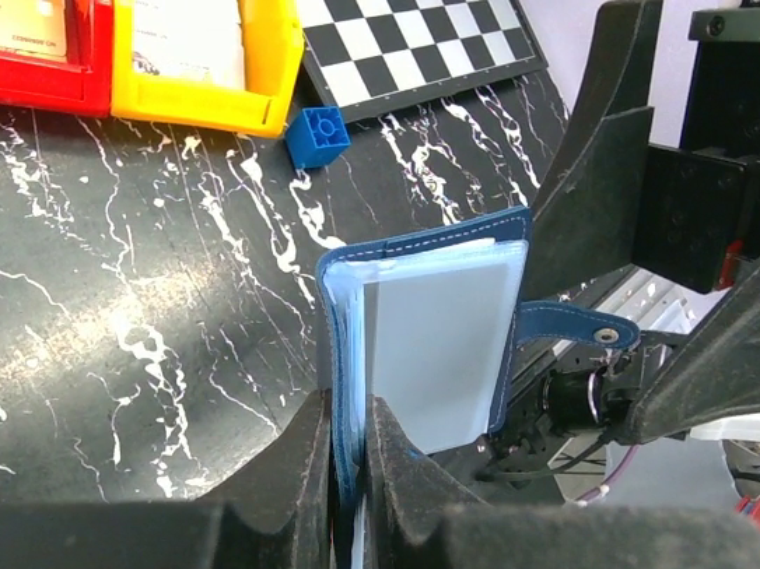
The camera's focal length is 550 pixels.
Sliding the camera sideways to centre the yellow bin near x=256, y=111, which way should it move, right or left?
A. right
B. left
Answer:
B.
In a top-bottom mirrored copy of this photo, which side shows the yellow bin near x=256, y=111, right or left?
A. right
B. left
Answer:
B.
